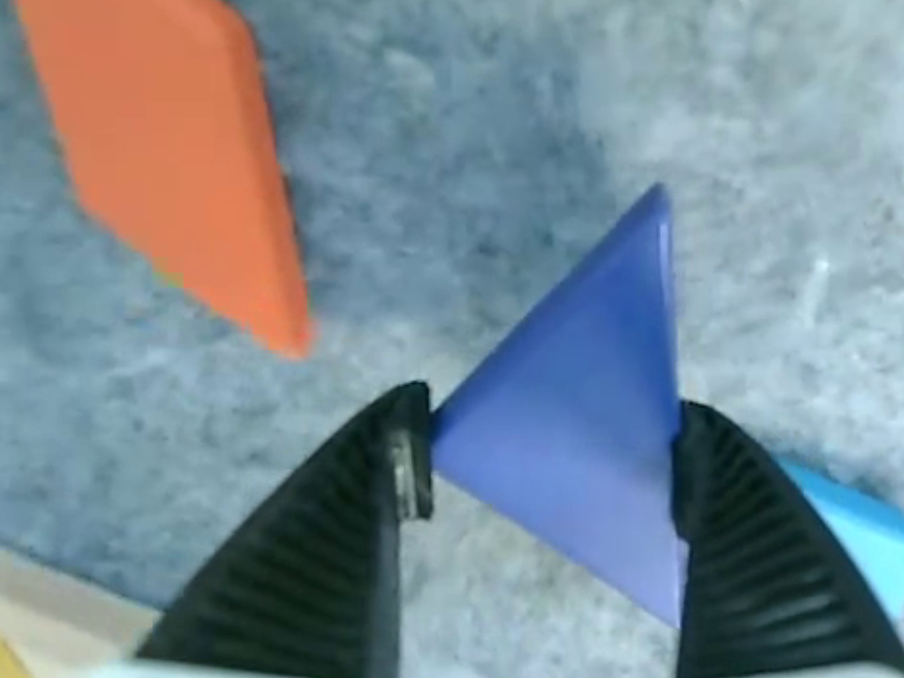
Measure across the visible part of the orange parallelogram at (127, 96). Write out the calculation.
True size ~ 2.7 cm
Edge pixels: (54, 121), (257, 54)
Apparent size = sqrt((257 - 54)**2 + (121 - 54)**2) = 214 px
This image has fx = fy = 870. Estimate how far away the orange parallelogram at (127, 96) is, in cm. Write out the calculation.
Depth = focal length * true size / apparent size = 870 * 2.7 / 214 = 11.0 cm
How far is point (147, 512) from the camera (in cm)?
15.1
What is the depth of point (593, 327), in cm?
10.7
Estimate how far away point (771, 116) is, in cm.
12.1
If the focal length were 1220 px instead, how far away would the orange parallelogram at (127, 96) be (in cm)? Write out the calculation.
Depth = focal length * true size / apparent size = 1220 * 2.7 / 214 = 15.4 cm
